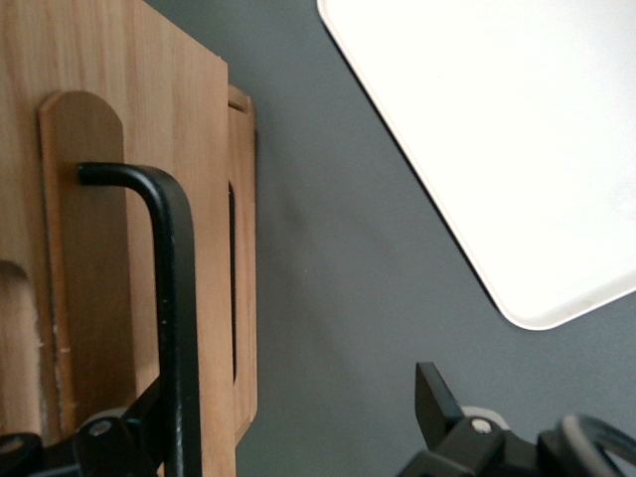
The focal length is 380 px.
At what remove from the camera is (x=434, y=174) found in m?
0.358

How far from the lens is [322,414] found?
1.382 feet

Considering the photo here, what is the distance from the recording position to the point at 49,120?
11.5 cm

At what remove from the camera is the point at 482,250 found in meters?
0.358

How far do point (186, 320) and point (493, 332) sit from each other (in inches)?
13.07

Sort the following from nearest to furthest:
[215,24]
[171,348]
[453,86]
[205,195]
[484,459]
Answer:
1. [484,459]
2. [171,348]
3. [205,195]
4. [453,86]
5. [215,24]

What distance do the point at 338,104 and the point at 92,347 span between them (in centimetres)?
30.9

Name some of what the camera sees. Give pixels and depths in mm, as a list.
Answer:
- handle (177, 299): 114 mm

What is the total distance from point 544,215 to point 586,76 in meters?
0.121

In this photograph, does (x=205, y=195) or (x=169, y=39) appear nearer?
(x=169, y=39)

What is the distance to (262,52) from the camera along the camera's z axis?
38.1 centimetres

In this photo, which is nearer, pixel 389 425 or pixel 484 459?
pixel 484 459

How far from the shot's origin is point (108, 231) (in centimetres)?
13.7

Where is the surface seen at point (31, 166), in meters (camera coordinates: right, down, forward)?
(-0.087, -0.022, 0.113)

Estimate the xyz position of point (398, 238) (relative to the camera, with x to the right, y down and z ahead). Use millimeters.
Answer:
(75, 0, 377)

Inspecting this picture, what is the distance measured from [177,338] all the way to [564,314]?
358 mm

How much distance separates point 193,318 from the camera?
0.121 metres

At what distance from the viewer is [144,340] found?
0.156 m
